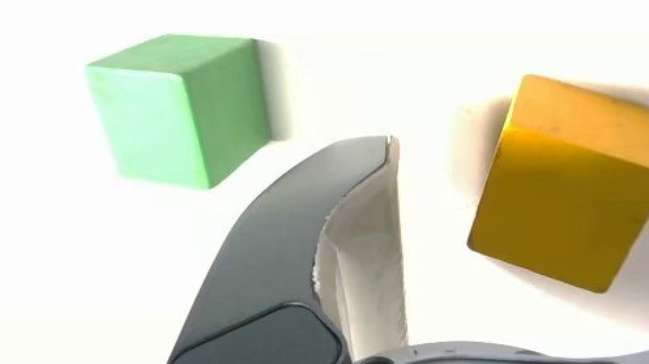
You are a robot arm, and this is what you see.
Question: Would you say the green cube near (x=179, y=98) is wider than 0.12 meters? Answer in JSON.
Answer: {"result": false}

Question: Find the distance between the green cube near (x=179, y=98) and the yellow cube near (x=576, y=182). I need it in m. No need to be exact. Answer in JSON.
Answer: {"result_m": 0.11}

